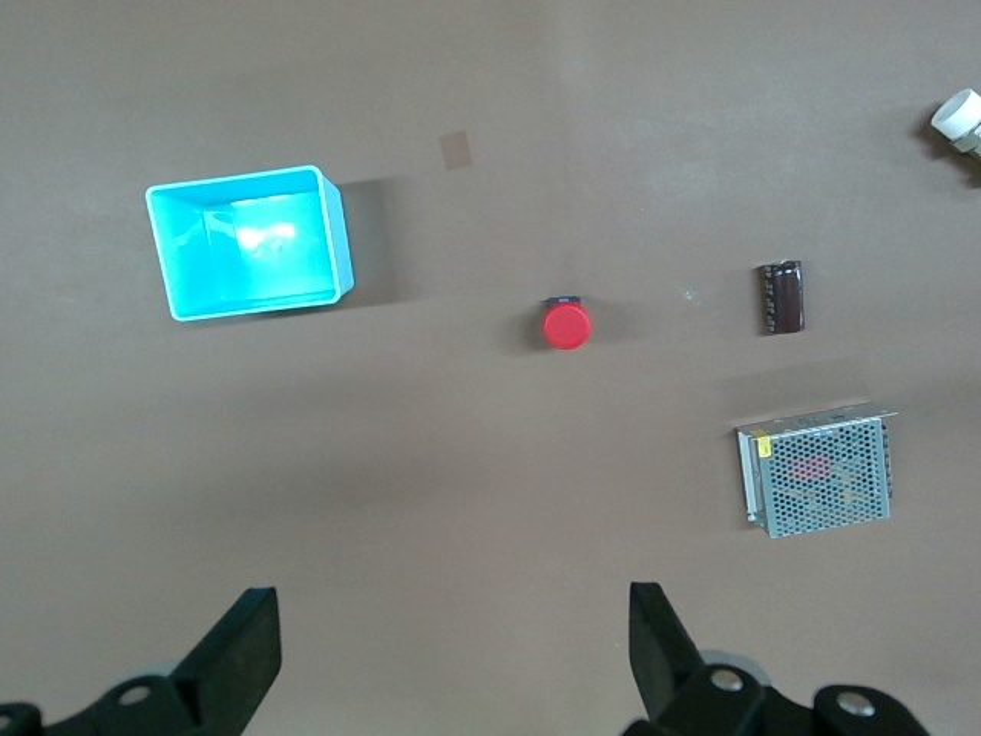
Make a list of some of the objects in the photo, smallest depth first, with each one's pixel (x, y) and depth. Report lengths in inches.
- red cylindrical object: [566, 324]; 19.0 in
- black cylindrical object: [782, 282]; 20.4 in
- metal power supply: [830, 469]; 20.9 in
- blue plastic bin: [269, 239]; 21.4 in

